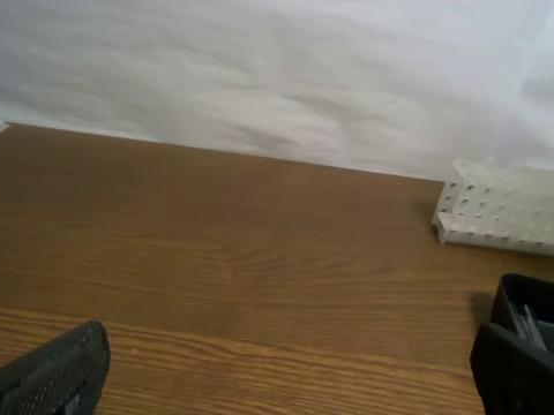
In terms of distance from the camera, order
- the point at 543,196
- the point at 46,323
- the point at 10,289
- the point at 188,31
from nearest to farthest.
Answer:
the point at 46,323, the point at 10,289, the point at 543,196, the point at 188,31

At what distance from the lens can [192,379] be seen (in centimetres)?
27.5

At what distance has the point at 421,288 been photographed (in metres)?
0.388

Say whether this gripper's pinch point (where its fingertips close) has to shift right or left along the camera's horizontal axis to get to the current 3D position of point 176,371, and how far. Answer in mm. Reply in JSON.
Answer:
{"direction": "left", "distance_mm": 78}

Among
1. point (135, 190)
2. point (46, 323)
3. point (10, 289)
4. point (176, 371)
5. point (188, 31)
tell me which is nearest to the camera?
point (176, 371)

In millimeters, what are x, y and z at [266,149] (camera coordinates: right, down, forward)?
(-18, -99, 639)

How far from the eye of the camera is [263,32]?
549 mm

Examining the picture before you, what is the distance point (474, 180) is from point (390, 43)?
0.240 m

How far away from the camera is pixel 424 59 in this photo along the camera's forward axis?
21.31 inches

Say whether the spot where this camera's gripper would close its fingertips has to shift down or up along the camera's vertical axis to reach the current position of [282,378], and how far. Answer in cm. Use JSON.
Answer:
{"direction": "down", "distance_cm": 9.4}

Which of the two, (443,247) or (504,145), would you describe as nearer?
(443,247)

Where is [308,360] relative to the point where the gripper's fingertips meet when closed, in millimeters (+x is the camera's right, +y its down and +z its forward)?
(23, 87, 202)

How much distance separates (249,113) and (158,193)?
0.670 feet

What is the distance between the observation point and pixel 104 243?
1.324 ft

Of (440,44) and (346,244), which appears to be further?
(440,44)

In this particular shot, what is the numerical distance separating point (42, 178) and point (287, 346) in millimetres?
416

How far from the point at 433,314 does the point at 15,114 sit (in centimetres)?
73.5

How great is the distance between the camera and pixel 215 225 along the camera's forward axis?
454mm

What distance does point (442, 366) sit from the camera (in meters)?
0.304

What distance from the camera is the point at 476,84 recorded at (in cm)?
55.0

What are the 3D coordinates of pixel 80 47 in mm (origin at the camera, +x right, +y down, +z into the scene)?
(-309, -251, 593)

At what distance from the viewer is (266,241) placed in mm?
435

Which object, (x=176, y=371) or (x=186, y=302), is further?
(x=186, y=302)

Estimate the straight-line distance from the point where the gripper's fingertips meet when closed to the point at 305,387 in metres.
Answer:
0.208

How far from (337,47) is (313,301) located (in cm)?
38.1

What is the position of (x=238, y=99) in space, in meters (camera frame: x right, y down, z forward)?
(-0.061, -0.173, 0.602)

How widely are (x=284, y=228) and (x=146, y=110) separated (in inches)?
13.41
